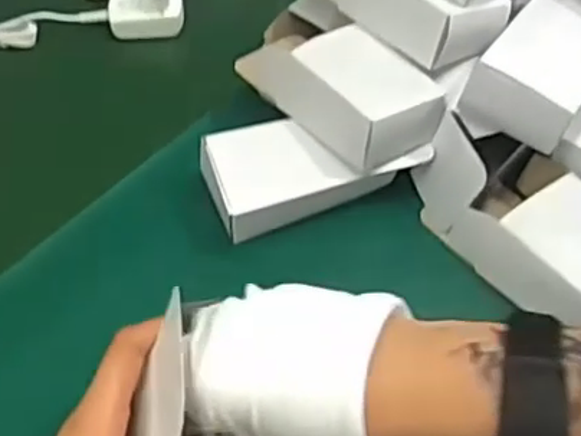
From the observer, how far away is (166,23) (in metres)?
0.662

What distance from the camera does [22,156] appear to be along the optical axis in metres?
0.789

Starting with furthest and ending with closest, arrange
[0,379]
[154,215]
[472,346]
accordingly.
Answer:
[154,215]
[0,379]
[472,346]

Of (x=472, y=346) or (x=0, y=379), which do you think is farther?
(x=0, y=379)

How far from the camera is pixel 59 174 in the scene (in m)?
0.801

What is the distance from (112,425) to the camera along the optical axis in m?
0.377

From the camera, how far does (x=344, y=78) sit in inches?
20.50

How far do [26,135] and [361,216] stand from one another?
15.62 inches

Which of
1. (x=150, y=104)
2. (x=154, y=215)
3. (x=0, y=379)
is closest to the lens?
(x=0, y=379)

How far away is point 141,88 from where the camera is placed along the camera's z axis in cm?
78.4

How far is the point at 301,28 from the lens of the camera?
613 mm

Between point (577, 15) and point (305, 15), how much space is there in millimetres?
199

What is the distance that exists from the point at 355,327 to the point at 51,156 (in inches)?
21.52

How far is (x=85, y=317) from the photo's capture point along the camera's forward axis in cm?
51.1

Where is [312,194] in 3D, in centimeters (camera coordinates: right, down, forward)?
(1.4, -1.5, 52.5)

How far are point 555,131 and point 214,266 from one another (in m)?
0.228

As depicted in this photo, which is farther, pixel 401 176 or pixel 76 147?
pixel 76 147

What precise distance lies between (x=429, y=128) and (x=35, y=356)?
0.287 meters

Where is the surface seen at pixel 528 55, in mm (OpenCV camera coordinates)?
(154, -105, 521)

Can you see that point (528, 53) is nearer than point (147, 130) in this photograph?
Yes

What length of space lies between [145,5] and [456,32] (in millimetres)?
280

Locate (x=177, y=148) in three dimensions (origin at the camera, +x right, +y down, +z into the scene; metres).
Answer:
(-0.079, -0.049, 0.569)

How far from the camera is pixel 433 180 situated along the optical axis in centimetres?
55.0
